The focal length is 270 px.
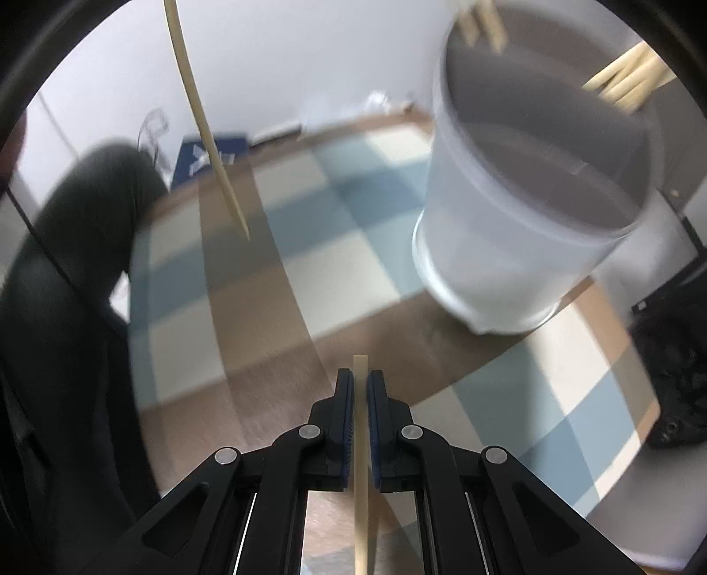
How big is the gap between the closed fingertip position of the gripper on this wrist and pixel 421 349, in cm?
3.9

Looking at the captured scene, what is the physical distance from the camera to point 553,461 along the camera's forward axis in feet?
0.361

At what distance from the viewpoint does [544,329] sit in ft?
0.476

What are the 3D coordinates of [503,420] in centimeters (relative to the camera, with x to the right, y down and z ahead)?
(7.8, 6.2, 12.6)

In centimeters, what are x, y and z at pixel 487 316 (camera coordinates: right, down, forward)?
(7.1, 0.5, 14.2)

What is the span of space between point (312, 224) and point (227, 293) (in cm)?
7.7

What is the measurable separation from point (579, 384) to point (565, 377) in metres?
0.014

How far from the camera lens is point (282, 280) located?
0.168 metres

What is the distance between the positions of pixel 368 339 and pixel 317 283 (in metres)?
0.048

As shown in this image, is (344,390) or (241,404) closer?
(344,390)

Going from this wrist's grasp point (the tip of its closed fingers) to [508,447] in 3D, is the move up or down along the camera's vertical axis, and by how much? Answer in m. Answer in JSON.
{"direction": "down", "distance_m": 0.040}

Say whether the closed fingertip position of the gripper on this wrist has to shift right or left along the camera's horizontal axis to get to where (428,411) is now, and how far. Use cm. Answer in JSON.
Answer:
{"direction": "right", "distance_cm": 3.4}

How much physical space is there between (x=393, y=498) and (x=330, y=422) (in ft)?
0.229

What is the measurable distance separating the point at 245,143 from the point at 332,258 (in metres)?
0.855

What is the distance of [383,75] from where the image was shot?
2.469ft

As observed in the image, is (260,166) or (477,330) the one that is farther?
(260,166)

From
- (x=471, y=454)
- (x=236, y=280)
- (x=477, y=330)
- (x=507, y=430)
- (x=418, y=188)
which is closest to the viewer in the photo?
(x=471, y=454)

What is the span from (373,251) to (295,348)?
79 mm

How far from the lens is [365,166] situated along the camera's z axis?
0.212m

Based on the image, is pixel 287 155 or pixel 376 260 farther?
pixel 287 155

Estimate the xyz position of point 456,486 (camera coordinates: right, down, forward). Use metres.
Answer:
(0.024, 0.045, 0.054)

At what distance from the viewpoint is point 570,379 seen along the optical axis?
130 millimetres

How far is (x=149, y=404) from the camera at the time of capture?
0.445 ft

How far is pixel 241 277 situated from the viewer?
0.170 meters

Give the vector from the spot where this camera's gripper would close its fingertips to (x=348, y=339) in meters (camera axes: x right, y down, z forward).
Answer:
(-0.008, -0.019, 0.021)

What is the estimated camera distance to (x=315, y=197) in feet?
0.651

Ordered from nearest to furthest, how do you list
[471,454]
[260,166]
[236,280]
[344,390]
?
1. [471,454]
2. [344,390]
3. [236,280]
4. [260,166]
